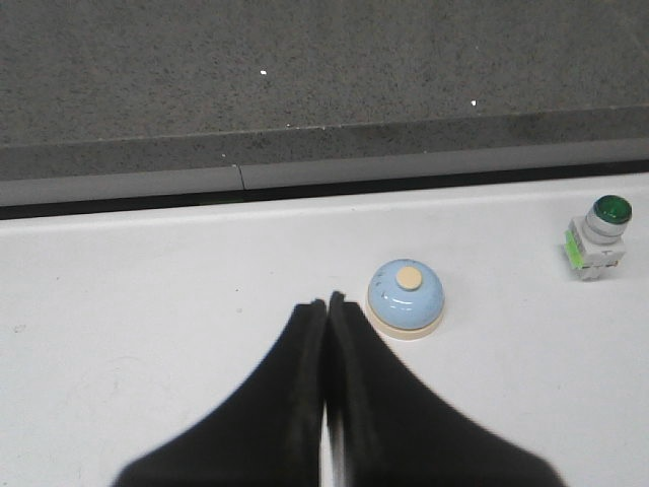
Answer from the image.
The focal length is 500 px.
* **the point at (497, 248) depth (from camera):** 0.444m
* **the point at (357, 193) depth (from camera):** 0.493m
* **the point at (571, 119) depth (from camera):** 0.415m
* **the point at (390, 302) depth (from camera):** 0.384m
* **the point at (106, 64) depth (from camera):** 0.472m
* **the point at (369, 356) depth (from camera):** 0.091m
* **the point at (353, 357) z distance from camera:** 0.090m
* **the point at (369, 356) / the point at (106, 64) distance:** 0.470m
